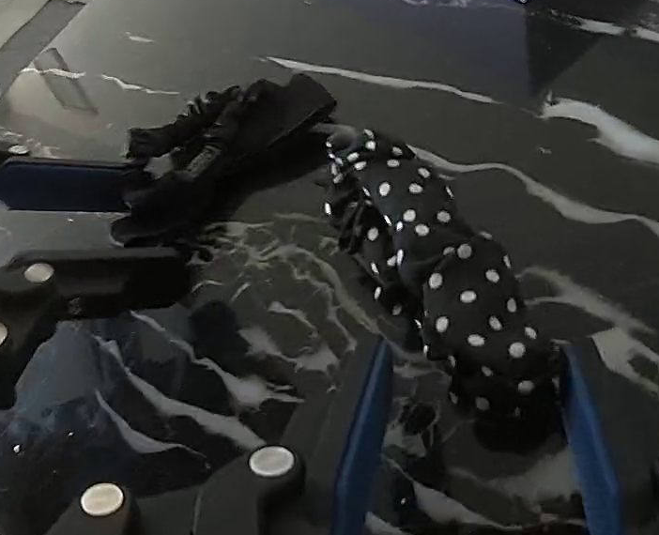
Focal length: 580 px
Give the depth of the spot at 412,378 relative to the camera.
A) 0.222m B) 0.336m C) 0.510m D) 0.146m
D) 0.146m
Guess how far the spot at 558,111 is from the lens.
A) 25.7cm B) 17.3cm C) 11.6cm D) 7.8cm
B) 17.3cm
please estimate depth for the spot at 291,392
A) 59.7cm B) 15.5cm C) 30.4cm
B) 15.5cm
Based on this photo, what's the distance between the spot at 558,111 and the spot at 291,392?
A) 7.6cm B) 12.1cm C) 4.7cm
B) 12.1cm
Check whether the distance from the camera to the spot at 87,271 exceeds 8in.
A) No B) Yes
A) No
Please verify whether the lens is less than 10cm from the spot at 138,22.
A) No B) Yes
A) No
